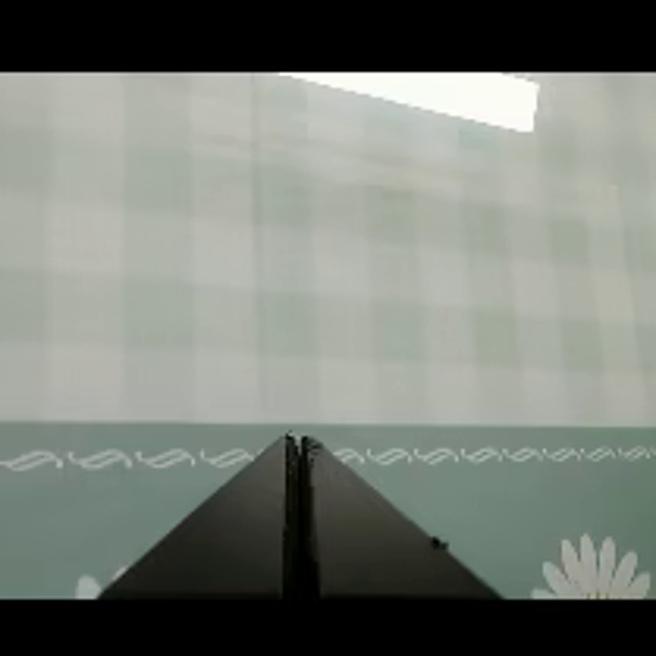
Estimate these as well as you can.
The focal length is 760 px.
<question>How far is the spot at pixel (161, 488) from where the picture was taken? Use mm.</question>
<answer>389 mm.</answer>
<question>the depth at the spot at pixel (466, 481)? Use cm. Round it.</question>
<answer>48 cm.</answer>
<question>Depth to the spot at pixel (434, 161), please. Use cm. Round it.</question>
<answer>53 cm.</answer>
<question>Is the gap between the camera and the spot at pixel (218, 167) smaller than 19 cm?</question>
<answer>No.</answer>
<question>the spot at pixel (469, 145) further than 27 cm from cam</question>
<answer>Yes.</answer>
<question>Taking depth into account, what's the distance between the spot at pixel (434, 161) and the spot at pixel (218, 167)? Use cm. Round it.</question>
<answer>16 cm.</answer>
